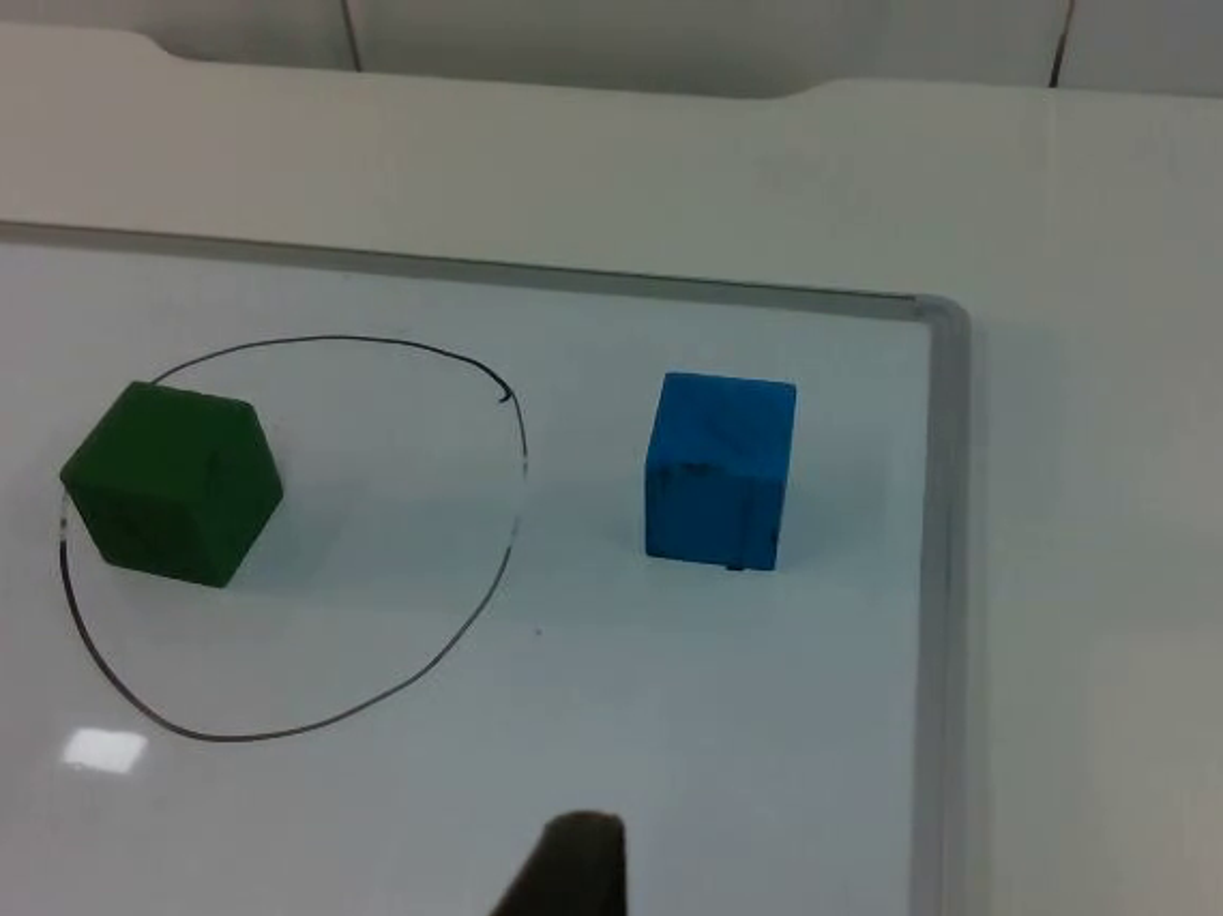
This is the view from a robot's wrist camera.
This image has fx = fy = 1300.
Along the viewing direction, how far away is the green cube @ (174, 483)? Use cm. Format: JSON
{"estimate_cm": 45.1}
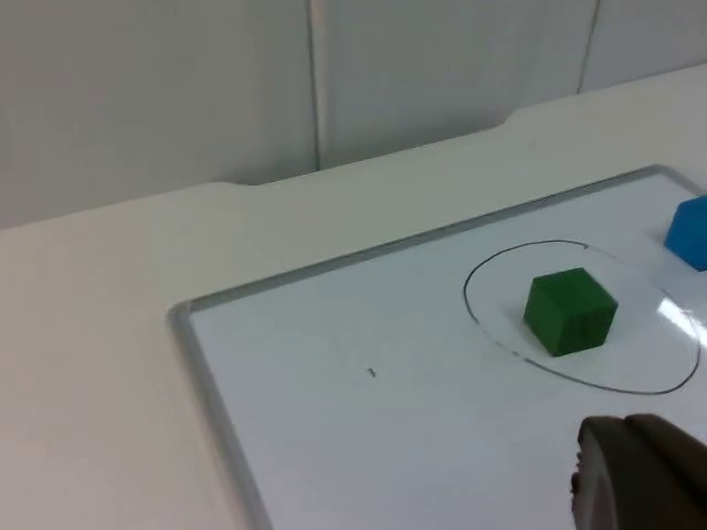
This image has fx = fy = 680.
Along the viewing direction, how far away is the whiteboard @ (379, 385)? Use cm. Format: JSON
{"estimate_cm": 54.4}
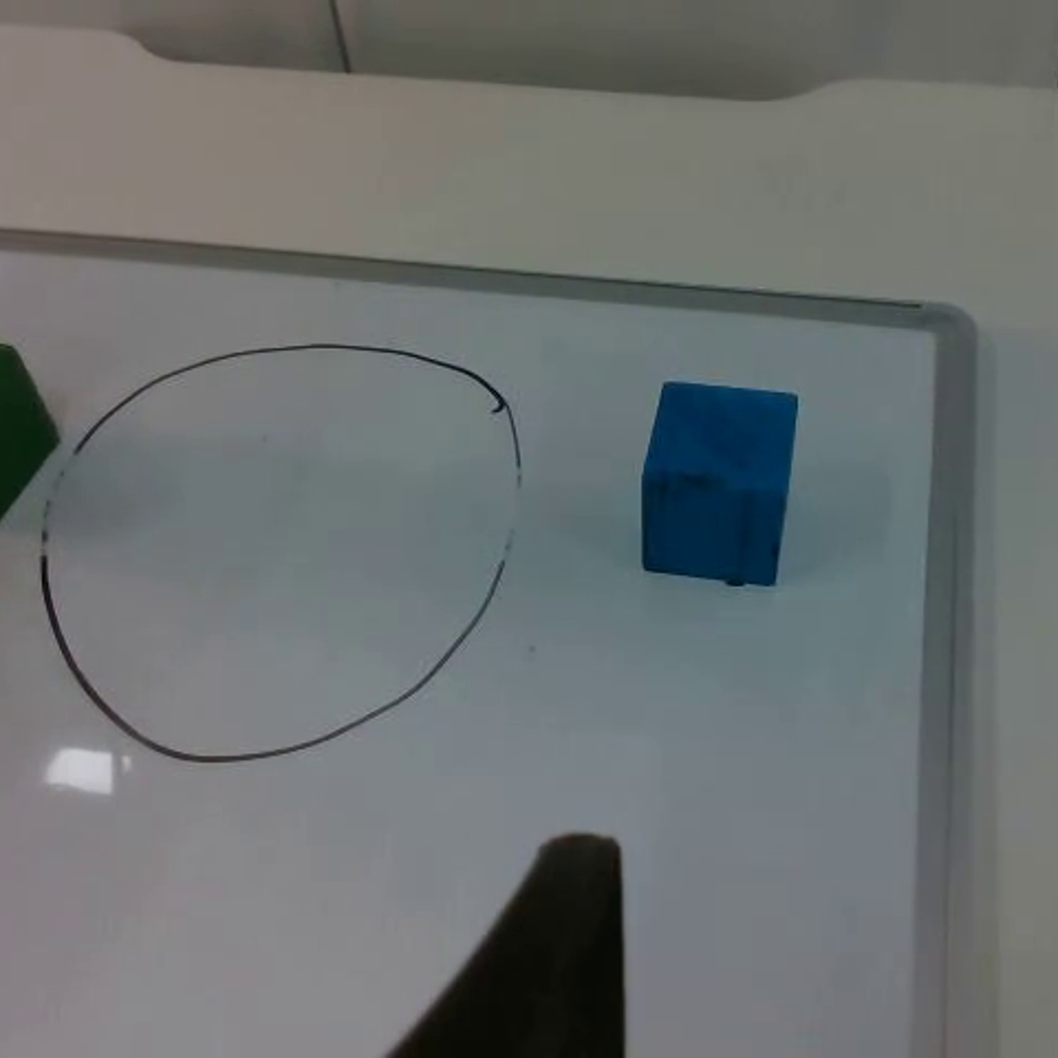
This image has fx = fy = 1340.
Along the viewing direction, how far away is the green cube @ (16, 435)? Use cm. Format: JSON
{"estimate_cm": 51.6}
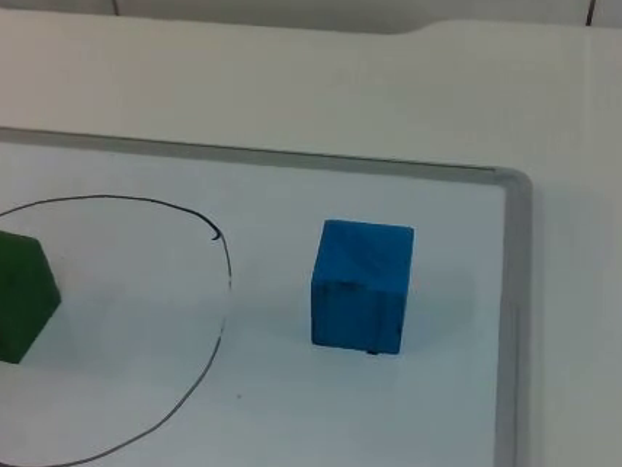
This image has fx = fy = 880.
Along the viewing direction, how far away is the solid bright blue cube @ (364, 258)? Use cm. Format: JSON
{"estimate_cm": 46.5}
